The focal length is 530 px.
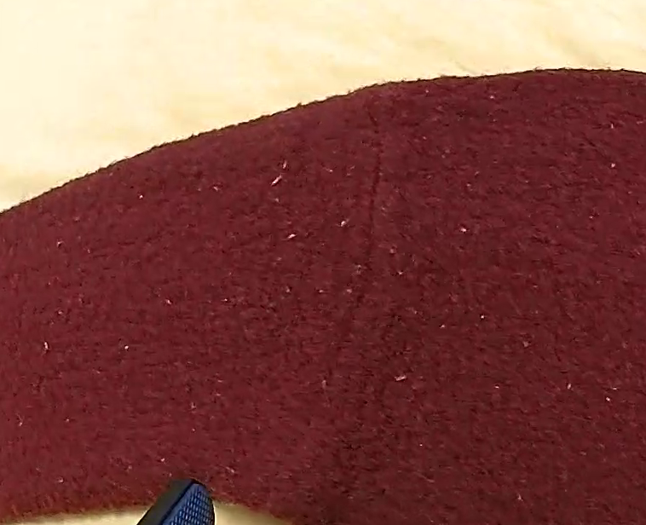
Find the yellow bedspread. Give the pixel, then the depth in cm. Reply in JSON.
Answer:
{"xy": [344, 28], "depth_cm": 29.0}

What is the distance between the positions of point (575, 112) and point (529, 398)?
5.46 inches

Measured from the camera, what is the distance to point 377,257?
20.0 centimetres

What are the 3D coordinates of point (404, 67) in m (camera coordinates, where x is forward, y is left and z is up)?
(0.267, -0.039, 0.105)

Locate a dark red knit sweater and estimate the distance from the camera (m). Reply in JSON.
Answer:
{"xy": [429, 284], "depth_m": 0.193}

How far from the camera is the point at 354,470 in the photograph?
165mm

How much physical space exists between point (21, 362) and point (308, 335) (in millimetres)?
135

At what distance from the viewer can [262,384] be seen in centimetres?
18.3

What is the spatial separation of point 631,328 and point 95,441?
0.214m

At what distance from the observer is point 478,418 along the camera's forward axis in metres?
0.169

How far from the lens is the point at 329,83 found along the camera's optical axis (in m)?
0.267

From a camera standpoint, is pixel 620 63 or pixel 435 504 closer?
pixel 435 504

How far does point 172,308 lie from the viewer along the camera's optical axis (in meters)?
0.204

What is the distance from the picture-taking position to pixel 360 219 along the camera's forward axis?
208 millimetres

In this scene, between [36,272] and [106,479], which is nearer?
[106,479]

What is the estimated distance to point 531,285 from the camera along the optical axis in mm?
190

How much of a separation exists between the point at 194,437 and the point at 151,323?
0.165ft

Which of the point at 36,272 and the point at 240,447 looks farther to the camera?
the point at 36,272

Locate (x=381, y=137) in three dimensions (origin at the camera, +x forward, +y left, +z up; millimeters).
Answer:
(224, -24, 54)
